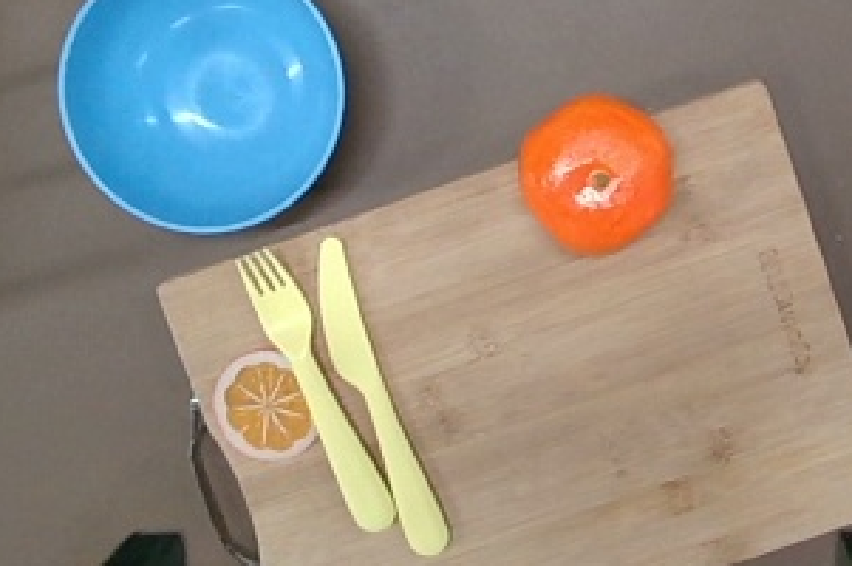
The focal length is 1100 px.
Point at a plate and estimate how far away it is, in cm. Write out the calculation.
Pixel: (199, 66)
Edge pixels: (60, 89), (343, 89)
Size in pixels = 343 - 60 = 283 px
True size ≈ 13.1 cm
Distance from the camera = focal length * true size / size in pixels = 1100 * 13.1 / 283 = 50.9 cm
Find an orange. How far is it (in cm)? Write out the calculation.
Pixel: (595, 165)
Edge pixels: (550, 114), (644, 227)
Size in pixels = sqrt((644 - 550)^2 + (227 - 114)^2) = 147 px
True size ≈ 6.8 cm
Distance from the camera = focal length * true size / size in pixels = 1100 * 6.8 / 147 = 50.9 cm
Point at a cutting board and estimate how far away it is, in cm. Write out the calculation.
Pixel: (635, 420)
Edge pixels: (240, 488), (829, 294)
Size in pixels = sqrt((829 - 240)^2 + (488 - 294)^2) = 620 px
True size ≈ 32.0 cm
Distance from the camera = focal length * true size / size in pixels = 1100 * 32.0 / 620 = 56.8 cm
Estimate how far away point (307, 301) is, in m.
0.557
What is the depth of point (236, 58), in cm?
55.0
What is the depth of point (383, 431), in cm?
56.2
